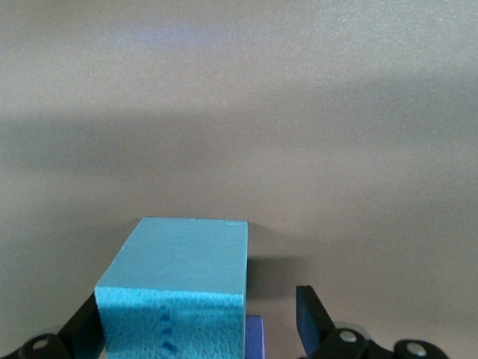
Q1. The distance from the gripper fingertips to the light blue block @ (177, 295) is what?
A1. 5 centimeters

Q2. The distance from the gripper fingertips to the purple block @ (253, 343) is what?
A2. 4 centimeters

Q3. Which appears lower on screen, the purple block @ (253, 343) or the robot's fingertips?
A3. the purple block @ (253, 343)

